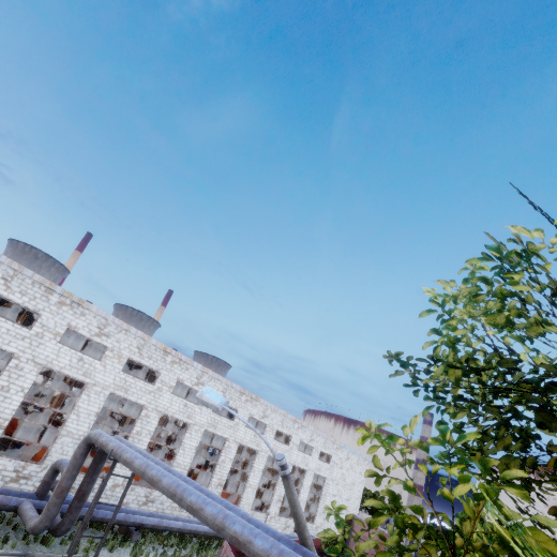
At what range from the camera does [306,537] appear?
8.04m

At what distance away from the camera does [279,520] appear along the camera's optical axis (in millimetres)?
33299

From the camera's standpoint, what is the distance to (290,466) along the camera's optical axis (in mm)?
35161

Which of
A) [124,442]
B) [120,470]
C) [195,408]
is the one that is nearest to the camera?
[124,442]

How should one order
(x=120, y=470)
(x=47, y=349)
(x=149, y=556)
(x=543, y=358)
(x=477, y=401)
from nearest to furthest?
(x=543, y=358) < (x=477, y=401) < (x=149, y=556) < (x=47, y=349) < (x=120, y=470)

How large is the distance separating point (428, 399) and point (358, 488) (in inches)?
1984

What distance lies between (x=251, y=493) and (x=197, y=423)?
10074 millimetres

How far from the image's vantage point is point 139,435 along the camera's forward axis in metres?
23.0

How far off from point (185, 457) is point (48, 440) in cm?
980

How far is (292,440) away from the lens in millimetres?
35693

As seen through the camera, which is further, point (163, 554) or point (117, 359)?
point (117, 359)

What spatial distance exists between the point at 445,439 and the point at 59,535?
58.6 feet

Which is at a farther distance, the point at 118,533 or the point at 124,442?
the point at 118,533

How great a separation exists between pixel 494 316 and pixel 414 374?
0.94 meters

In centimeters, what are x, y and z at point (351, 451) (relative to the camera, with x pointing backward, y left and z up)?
(-4413, -952, -2299)

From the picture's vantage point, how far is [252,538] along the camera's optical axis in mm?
7568

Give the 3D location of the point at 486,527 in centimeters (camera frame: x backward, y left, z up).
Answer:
(-298, -182, -221)

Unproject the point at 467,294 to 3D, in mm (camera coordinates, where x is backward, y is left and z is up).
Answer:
(-3418, -1802, -175)

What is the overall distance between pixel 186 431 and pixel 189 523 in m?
6.32

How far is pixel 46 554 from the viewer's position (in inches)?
511

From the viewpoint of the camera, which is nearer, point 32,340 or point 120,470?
point 32,340

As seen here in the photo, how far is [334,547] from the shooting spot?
3.12 m

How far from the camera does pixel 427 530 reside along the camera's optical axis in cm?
250
